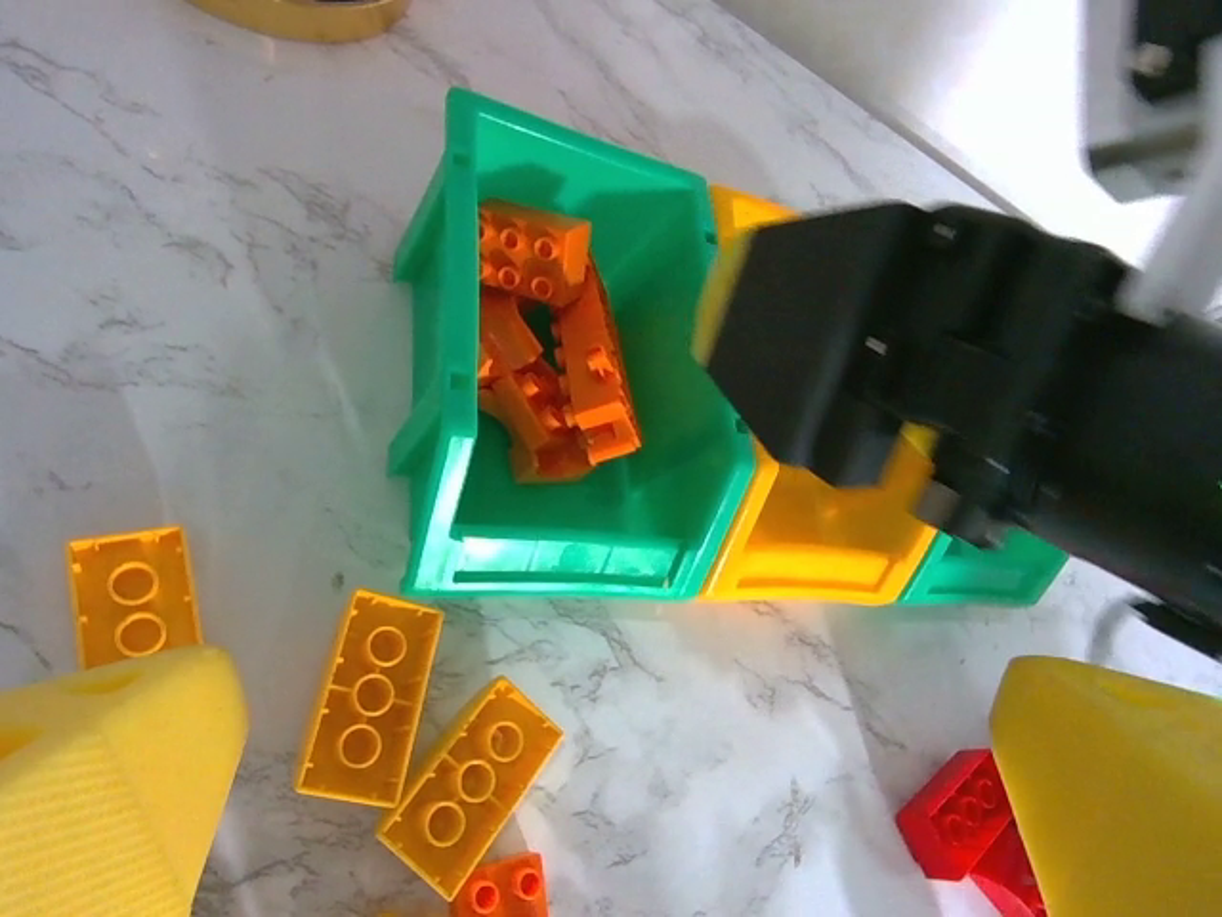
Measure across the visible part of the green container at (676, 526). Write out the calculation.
Actual size ≈ 18.3 cm
Opposite edges: (570, 594), (574, 132)
Apparent size = sqrt((574 - 570)^2 + (594 - 132)^2) = 462 px
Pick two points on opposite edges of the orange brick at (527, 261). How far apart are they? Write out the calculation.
Actual size ≈ 3.4 cm
Opposite edges: (521, 293), (538, 211)
Apparent size = sqrt((538 - 521)^2 + (293 - 211)^2) = 84 px
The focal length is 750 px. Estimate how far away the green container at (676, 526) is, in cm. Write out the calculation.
Depth = focal length * actual size / apparent size = 750 * 18.3 / 462 = 29.7 cm
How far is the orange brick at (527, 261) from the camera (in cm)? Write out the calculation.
Depth = focal length * actual size / apparent size = 750 * 3.4 / 84 = 30.4 cm
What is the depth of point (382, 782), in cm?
23.3
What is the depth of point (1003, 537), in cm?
16.5
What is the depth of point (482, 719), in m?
0.258
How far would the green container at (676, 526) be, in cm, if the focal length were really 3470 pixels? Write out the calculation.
Depth = focal length * actual size / apparent size = 3470 * 18.3 / 462 = 137.4 cm
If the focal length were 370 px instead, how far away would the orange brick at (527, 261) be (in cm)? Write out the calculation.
Depth = focal length * actual size / apparent size = 370 * 3.4 / 84 = 15.0 cm
